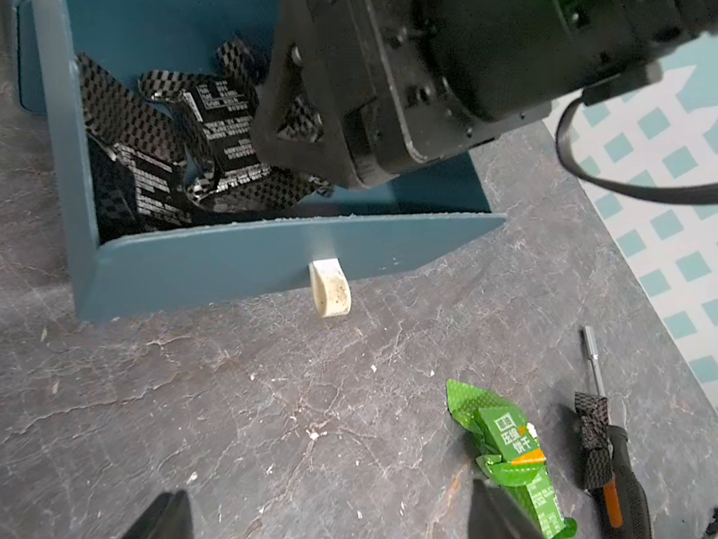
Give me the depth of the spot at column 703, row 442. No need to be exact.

527 mm.

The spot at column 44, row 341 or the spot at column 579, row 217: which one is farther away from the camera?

The spot at column 579, row 217.

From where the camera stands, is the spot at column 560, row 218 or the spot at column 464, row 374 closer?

The spot at column 464, row 374.

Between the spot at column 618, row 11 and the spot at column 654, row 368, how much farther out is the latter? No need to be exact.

428 mm.

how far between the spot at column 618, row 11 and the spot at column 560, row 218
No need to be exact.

495 mm.

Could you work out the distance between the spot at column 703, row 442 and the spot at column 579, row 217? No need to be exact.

268 mm.

